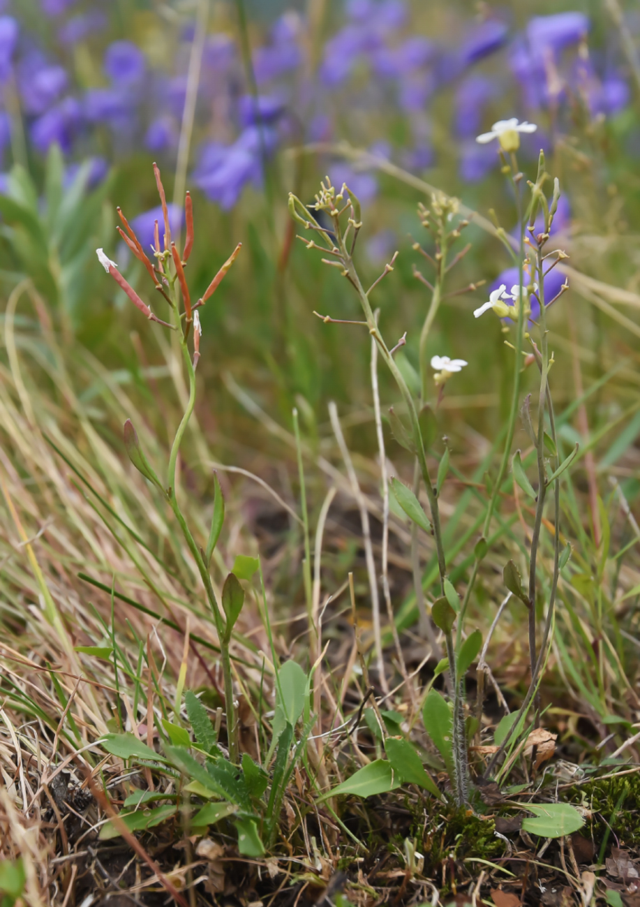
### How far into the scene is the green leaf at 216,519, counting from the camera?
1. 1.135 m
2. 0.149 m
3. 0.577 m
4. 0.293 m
4. 0.293 m

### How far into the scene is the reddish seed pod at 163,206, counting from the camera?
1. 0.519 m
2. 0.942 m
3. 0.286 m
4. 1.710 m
3. 0.286 m

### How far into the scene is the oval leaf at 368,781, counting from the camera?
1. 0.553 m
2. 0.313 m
2. 0.313 m

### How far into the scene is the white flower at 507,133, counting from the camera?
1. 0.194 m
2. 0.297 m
2. 0.297 m

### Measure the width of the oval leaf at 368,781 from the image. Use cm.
0.8 cm

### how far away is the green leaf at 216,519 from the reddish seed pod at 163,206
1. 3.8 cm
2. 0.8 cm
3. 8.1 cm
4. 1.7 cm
3. 8.1 cm

